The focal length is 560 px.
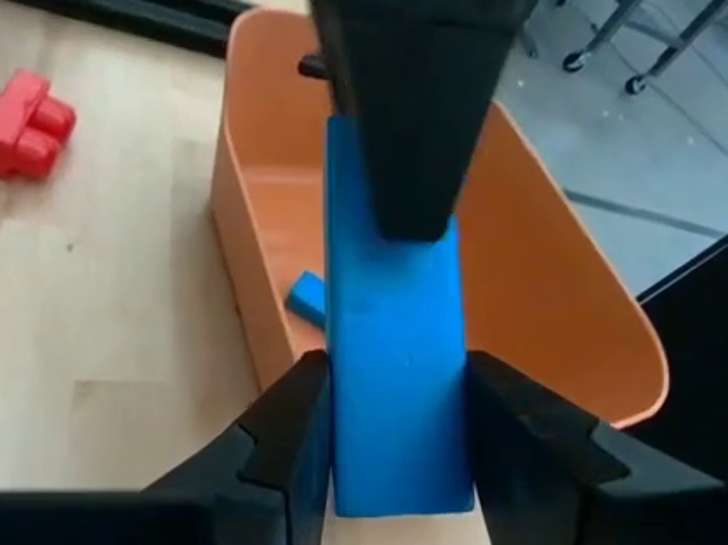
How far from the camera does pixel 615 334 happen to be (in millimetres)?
307

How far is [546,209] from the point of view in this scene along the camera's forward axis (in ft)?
1.14

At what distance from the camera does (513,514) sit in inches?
3.00

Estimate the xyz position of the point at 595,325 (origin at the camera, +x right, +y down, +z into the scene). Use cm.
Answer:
(12.8, 3.0, 31.8)

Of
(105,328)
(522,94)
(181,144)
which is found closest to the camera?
(105,328)

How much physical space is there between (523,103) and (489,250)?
249.0cm

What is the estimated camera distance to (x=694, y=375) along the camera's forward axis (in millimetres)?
1257

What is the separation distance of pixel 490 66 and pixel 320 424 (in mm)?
61

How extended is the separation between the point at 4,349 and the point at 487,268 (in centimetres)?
28.6

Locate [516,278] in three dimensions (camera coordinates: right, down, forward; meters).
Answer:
(0.096, 0.004, 0.363)

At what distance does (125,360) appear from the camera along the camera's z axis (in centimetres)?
28.6

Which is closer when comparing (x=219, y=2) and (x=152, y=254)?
(x=152, y=254)

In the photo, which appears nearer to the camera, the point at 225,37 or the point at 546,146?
the point at 225,37

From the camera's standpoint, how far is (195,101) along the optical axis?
0.43 meters

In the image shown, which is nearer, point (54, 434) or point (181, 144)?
point (54, 434)

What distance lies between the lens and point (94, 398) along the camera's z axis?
0.27m

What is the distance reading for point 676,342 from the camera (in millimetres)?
1313

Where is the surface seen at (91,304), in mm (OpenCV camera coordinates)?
(-146, 17, 294)

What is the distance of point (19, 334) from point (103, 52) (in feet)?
0.82

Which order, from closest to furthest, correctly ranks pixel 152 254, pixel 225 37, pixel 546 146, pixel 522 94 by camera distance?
pixel 152 254 → pixel 225 37 → pixel 546 146 → pixel 522 94

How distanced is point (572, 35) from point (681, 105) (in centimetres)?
82.0

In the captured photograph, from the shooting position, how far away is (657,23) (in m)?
3.25

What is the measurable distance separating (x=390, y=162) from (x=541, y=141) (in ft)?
8.45
